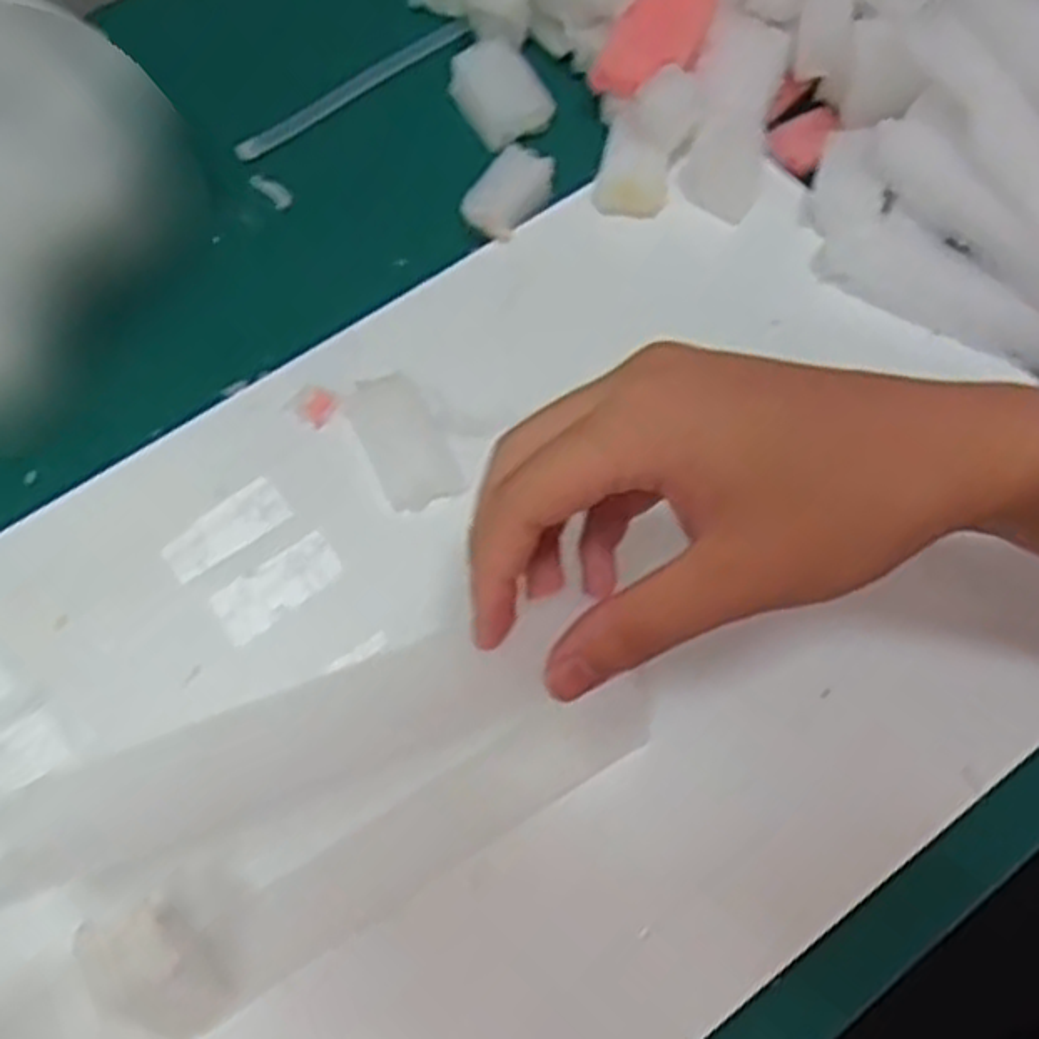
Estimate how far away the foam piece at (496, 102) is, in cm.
53.2
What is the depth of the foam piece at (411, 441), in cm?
44.4
